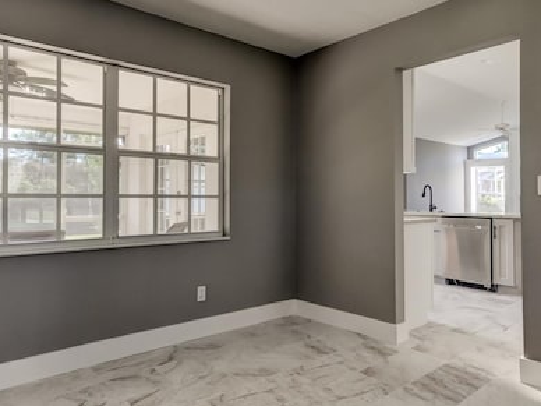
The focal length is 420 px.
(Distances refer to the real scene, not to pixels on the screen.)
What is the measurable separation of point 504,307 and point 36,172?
4.53 meters

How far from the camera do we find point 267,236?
13.2 ft

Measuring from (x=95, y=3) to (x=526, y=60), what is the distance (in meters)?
2.90

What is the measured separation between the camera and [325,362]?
3020 mm

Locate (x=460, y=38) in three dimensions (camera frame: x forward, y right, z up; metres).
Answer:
(2.87, 1.34, 1.16)

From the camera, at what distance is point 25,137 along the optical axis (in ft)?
8.88

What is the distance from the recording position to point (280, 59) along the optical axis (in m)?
4.10

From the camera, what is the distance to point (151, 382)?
2691mm

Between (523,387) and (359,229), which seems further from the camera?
(359,229)

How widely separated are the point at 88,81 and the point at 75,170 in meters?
0.65

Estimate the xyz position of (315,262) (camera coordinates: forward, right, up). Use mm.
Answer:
(4062, 436, -560)

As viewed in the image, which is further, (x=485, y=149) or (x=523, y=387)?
(x=485, y=149)

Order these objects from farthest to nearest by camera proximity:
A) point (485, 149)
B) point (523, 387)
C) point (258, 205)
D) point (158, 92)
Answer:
point (485, 149) → point (258, 205) → point (158, 92) → point (523, 387)

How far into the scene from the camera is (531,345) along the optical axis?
2.60m

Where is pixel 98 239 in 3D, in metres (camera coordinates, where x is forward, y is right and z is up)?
(3.03, -1.22, -0.25)

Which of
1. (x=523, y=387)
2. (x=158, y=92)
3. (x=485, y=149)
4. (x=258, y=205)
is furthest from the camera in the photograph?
(x=485, y=149)

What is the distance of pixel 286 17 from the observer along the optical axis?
10.6 ft

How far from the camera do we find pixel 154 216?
10.9ft

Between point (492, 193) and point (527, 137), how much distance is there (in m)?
7.53

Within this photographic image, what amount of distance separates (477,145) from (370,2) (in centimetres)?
774

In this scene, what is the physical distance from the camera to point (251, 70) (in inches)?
152

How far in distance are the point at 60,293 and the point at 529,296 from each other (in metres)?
2.97

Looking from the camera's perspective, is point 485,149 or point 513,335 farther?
point 485,149
